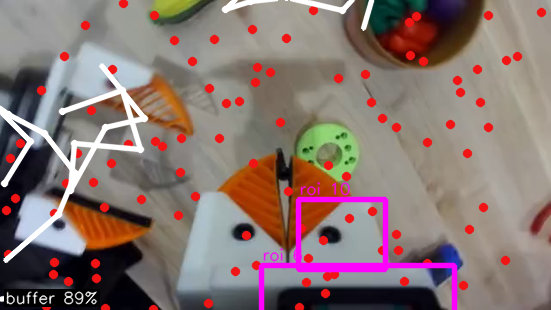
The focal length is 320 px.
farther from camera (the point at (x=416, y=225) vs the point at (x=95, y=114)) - The point at (x=416, y=225)
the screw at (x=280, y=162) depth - 18.8 centimeters
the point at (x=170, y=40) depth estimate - 40.5 centimeters
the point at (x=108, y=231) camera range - 27.5 centimeters
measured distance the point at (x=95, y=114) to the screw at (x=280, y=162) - 33.8 centimeters
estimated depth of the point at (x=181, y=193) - 45.5 centimeters
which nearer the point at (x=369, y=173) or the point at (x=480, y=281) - The point at (x=369, y=173)
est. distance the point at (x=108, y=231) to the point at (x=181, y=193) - 18.0 centimeters
